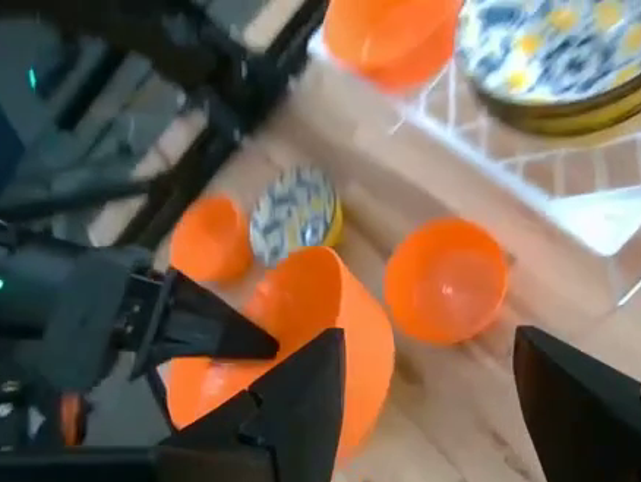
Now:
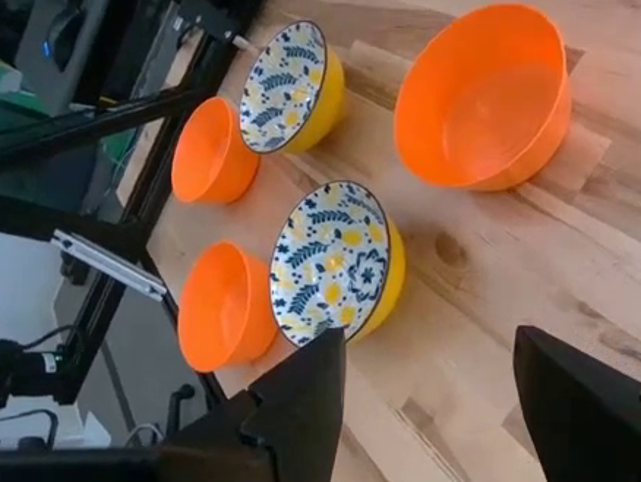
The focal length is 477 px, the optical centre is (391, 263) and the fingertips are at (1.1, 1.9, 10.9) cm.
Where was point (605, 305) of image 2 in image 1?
[509, 436]
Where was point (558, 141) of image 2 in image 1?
[494, 316]
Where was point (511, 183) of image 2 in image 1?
[460, 340]
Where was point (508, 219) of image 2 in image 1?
[455, 362]
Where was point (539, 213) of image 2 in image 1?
[477, 363]
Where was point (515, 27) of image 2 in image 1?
[477, 237]
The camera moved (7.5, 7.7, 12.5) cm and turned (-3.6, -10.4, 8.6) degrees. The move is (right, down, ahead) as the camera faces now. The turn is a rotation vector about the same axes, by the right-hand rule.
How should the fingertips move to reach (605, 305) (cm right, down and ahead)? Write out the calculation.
In image 1: (509, 436)
Lens distortion: small
Without the rotation = (509, 436) rotated by (3.6, 10.4, -8.6) degrees = (627, 386)
Parallax in y = 386 - 305 = 81 px
Pixels from centre = 386 - 263 = 123 px
Depth = (focal length * move down - pixels from centre * move ahead) / parallax = (477 * 7.7 - 123 * 12.5) / 81 = (3672.9 - 1537.5) / 81 = 2135.4 / 81 = 26.4 cm
Right of the camera = (x - centre x) * depth / focal length = (605 - 391) * 26.4 / 477 = 11.8 cm
Down from the camera = (y - centre y) * depth / focal length = (305 - 263) * 26.4 / 477 = 2.3 cm
Offset = (right, down, depth) - fingertips = (11.8, 2.3, 26.4) - (1.1, 1.9, 10.9) = (10.7, 0.4, 15.5) cm
Between the fingers? no
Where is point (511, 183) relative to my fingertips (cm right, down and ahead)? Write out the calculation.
In image 1: (460, 340)
Lens distortion: small
Without the rotation = (460, 340) rotated by (3.6, 10.4, -8.6) degrees = (560, 294)
Parallax in y = 294 - 183 = 111 px
Pixels from centre = 294 - 263 = 31 px
Depth = (focal length * move down - pixels from centre * move ahead) / parallax = (477 * 7.7 - 31 * 12.5) / 111 = (3672.9 - 387.5) / 111 = 3285.4 / 111 = 29.6 cm
Right of the camera = (x - centre x) * depth / focal length = (511 - 391) * 29.6 / 477 = 7.4 cm
Down from the camera = (y - centre y) * depth / focal length = (183 - 263) * 29.6 / 477 = -5.0 cm
Offset = (right, down, depth) - fingertips = (7.4, -5.0, 29.6) - (1.1, 1.9, 10.9) = (6.3, -6.9, 18.7) cm
Between the fingers? no
